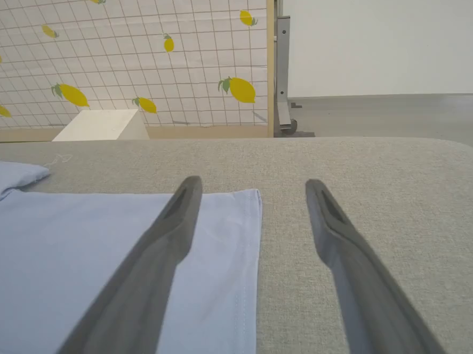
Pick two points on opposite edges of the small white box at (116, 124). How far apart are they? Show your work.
Actual size ≈ 25.2 cm
Edge pixels: (67, 126), (144, 124)
Apparent size = √((144 - 67)² + (126 - 124)²) = 77 px
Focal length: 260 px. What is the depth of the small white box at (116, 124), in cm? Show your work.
Distance from the camera = focal length · actual size / apparent size = 260 · 25.2 / 77 = 85.1 cm
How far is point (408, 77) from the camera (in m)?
0.950
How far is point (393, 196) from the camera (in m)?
0.293
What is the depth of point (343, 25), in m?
0.857
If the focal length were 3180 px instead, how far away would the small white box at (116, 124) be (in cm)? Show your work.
Distance from the camera = focal length · actual size / apparent size = 3180 · 25.2 / 77 = 1040.7 cm
